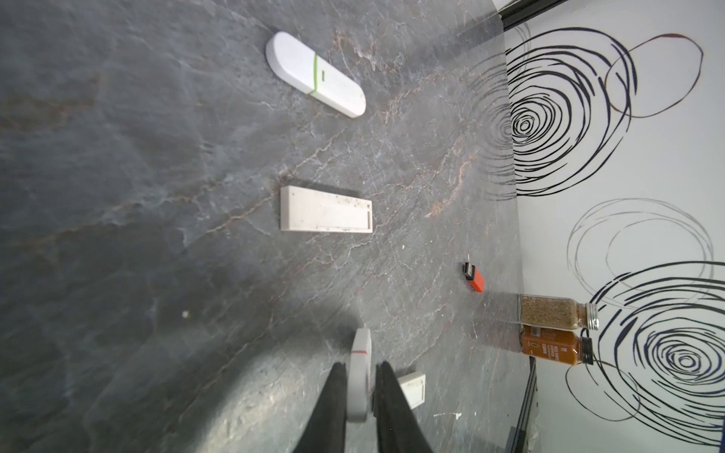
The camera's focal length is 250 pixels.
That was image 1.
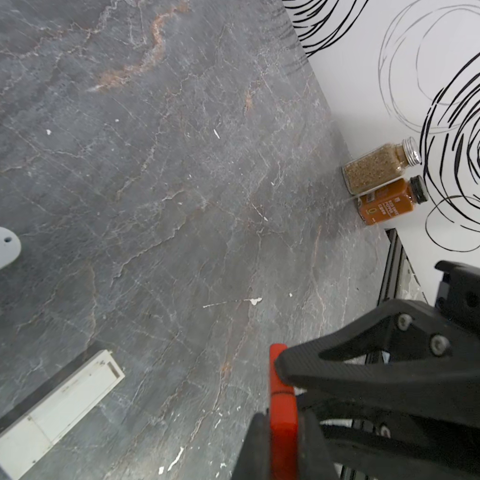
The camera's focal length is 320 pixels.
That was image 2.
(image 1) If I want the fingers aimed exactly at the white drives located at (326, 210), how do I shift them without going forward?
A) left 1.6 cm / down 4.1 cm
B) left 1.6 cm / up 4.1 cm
B)
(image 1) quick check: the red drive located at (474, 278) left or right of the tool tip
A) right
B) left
A)
